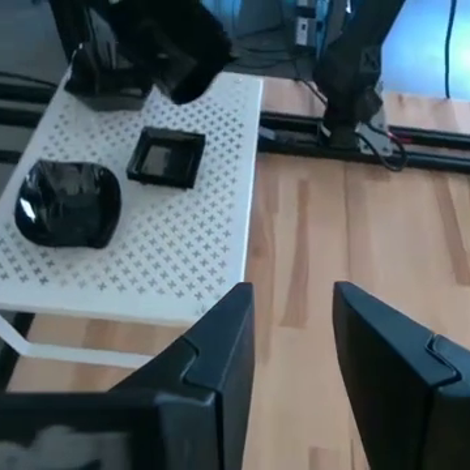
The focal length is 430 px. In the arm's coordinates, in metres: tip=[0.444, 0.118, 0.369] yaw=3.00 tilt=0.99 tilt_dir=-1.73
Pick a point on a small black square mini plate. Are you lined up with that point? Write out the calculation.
Small black square mini plate: pixel (165, 162)
Spot straight below the gripper: below the picture
Gap right in the picture ≈ -0.101 m
Gap up in the picture ≈ 0.245 m
Picture right, in the arm's axes = (cos(yaw), sin(yaw)) = (cos(3.00), sin(3.00)) = (-0.990, 0.141)
Picture up, in the arm's axes = (-sin(yaw), cos(yaw)) = (-0.141, -0.990)
Move = gap right · picture right + gap up · picture up = -0.101 · (-0.990, 0.141) + 0.245 · (-0.141, -0.990) = (0.065, -0.257) m
Goal = tip + move = (0.444, 0.118) + (0.065, -0.257) = (0.509, -0.139) m
Distance to move = √(0.065² + (-0.257)²) = 0.265 m
Lined up (within 0.02 m)? 0.265 ≥ 0.02, so no
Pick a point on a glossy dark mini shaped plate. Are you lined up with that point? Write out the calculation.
Glossy dark mini shaped plate: pixel (69, 193)
Spot straight below the gripper: below the picture
Gap right in the picture ≈ -0.170 m
Gap up in the picture ≈ 0.188 m
Picture right, in the arm's axes = (cos(yaw), sin(yaw)) = (cos(3.00), sin(3.00)) = (-0.990, 0.141)
Picture up, in the arm's axes = (-sin(yaw), cos(yaw)) = (-0.141, -0.990)
Move = gap right · picture right + gap up · picture up = -0.170 · (-0.990, 0.141) + 0.188 · (-0.141, -0.990) = (0.142, -0.210) m
Goal = tip + move = (0.444, 0.118) + (0.142, -0.210) = (0.586, -0.092) m
Distance to move = √(0.142² + (-0.210)²) = 0.254 m
Lined up (within 0.02 m)? 0.254 ≥ 0.02, so no
